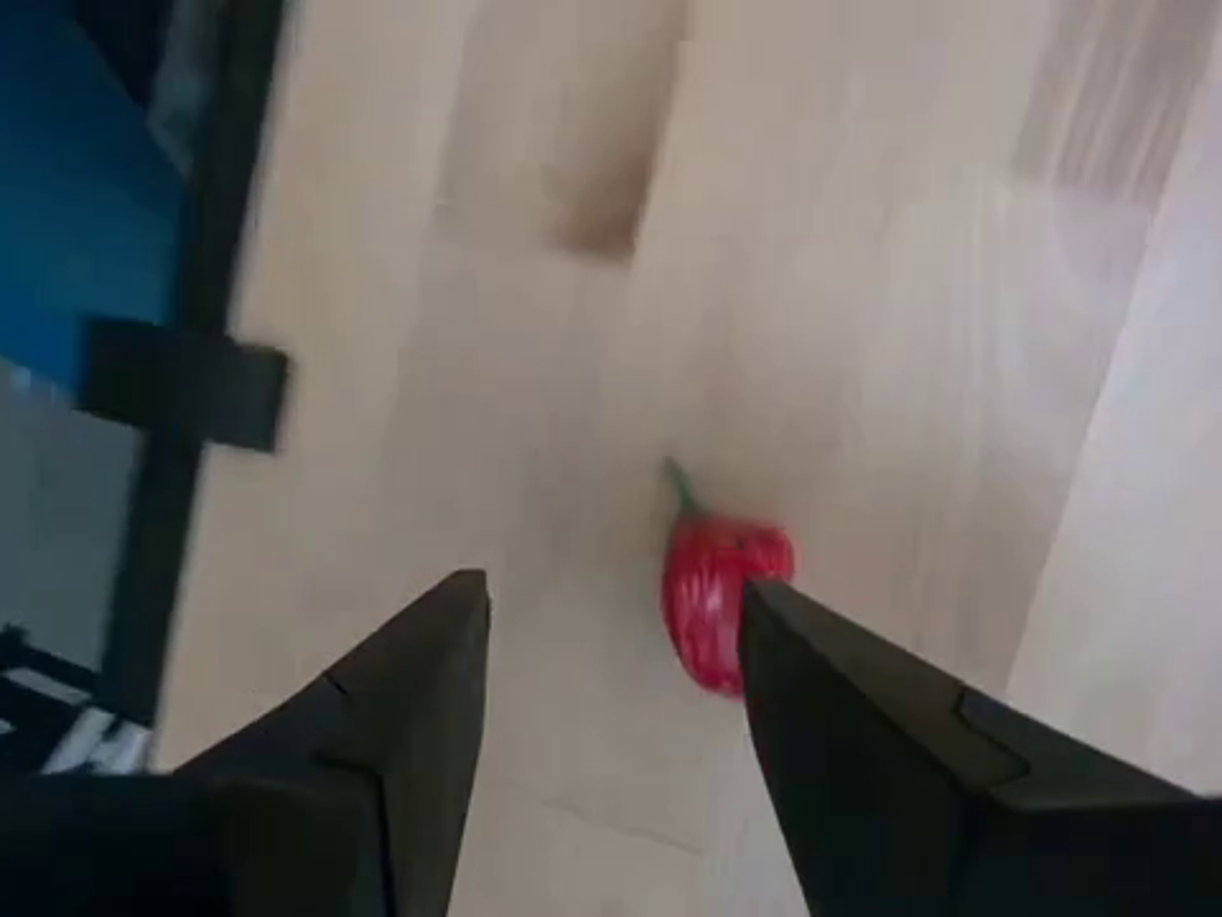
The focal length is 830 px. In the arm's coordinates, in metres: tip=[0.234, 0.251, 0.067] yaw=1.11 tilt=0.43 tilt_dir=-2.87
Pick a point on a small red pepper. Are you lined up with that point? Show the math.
Small red pepper: at (724, 551)
Where the gripper would land: (678, 546)
Gap right in the image ≈ 0.009 m
Gap up in the image ≈ 0.000 m
Image right, in the arm's axes = (cos(yaw), sin(yaw)) = (cos(1.11), sin(1.11)) = (0.445, 0.896)
Image up, in the arm's axes = (-sin(yaw), cos(yaw)) = (-0.896, 0.445)
Move = gap right × image right + gap up × image up = 0.009 × (0.445, 0.896) + 0.000 × (-0.896, 0.445) = (0.004, 0.008) m
New position = tip + move = (0.234, 0.251) + (0.004, 0.008) = (0.238, 0.259) m
Length of the move = √(0.004² + 0.008²) = 0.009 m
Lined up (within 0.02 m)? 0.009 < 0.02, so yes
